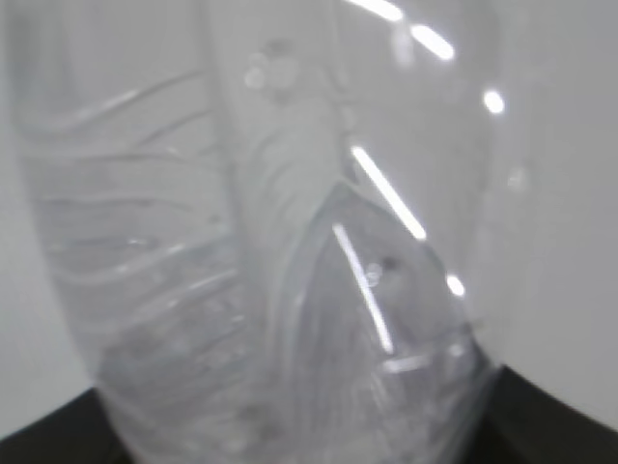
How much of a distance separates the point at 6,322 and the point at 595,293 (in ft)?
1.119

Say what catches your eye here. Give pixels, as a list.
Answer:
- ribbed bottle (271,251)

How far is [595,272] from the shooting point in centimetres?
28.9

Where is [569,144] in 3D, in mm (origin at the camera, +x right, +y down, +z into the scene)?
(167, -45, 309)

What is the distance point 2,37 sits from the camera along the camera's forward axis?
27.7 centimetres

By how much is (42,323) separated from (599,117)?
359 mm

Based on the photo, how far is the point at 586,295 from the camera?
288 mm

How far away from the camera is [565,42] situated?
0.325m

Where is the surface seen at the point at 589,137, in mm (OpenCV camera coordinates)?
(178, -49, 306)

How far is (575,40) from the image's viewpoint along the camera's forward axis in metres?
0.322

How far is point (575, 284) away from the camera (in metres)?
0.290

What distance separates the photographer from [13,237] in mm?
283

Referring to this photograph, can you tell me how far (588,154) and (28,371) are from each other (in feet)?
1.151

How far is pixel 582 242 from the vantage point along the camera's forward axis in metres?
0.294

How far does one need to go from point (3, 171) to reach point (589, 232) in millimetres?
350
